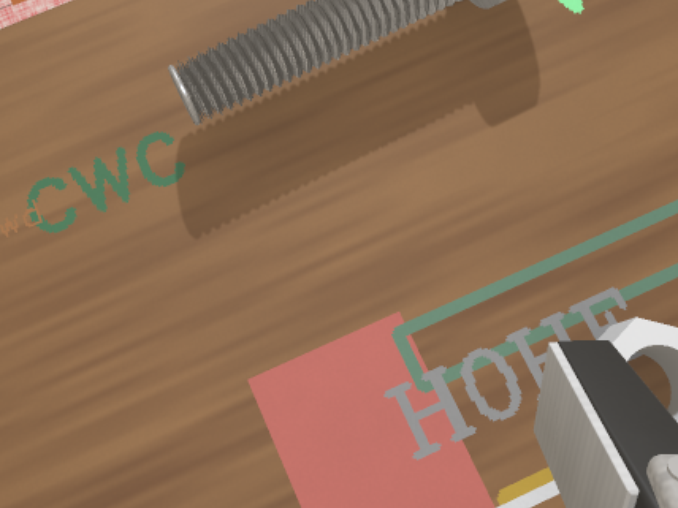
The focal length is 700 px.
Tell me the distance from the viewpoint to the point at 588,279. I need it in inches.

The depth is 6.7 in.

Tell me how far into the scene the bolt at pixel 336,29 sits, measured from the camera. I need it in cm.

16.5 cm.

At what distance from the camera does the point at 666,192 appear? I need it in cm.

Around 17.5 cm.

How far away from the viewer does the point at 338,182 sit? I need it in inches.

About 6.8 in.

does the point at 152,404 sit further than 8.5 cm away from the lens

Yes

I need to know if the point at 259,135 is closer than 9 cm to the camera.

No

